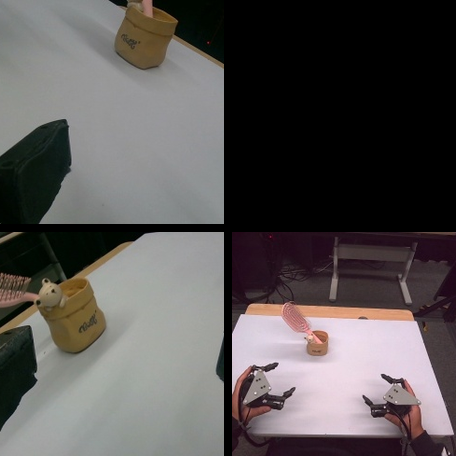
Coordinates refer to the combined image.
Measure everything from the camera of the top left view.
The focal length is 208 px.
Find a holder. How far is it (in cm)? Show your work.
Position in the image: (144, 36)
Edge pixels: (120, 26), (169, 42)
Span in pixels = √((169 - 120)² + (42 - 26)²) = 52 px
Real span ≈ 7.6 cm
Depth = focal length · real span / span in pixels = 208 · 7.6 / 52 = 30.4 cm
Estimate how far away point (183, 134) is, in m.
0.229
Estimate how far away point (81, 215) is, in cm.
13.4
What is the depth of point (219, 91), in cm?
34.9
